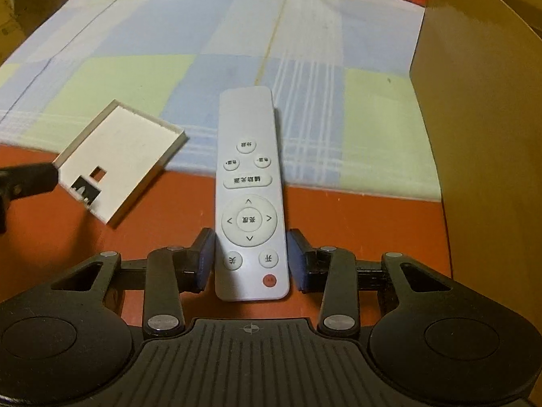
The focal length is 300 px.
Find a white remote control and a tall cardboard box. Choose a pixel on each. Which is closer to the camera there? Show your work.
White remote control: pixel (250, 191), depth: about 14.9 cm
Tall cardboard box: pixel (493, 147), depth: about 11.1 cm
Depths: 11.1 < 14.9
Closer: tall cardboard box
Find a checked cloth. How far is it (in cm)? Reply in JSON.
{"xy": [171, 46], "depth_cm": 29.9}
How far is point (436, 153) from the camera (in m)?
0.185
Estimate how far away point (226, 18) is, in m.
0.329
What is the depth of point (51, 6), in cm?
83.7
